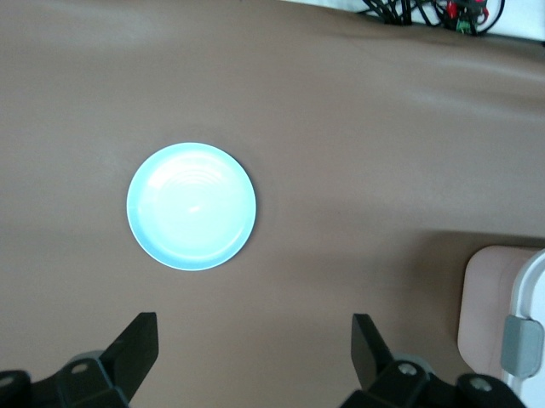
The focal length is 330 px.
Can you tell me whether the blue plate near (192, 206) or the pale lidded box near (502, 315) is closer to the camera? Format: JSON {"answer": "pale lidded box"}
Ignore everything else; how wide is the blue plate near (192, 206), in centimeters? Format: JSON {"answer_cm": 18.6}
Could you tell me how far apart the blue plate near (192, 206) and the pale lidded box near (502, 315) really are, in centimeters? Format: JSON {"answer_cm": 43.0}
